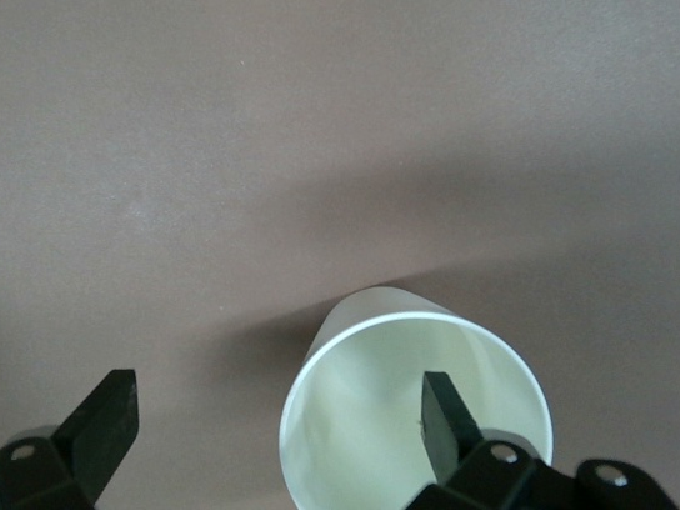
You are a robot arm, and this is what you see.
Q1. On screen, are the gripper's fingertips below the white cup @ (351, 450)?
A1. No.

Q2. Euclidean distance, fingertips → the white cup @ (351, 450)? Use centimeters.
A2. 4.4 cm in a straight line.

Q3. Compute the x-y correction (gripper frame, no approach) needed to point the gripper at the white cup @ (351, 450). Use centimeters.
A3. Move 2.6 cm right and 3.0 cm down.

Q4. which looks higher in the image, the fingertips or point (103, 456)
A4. The fingertips are higher in the image.

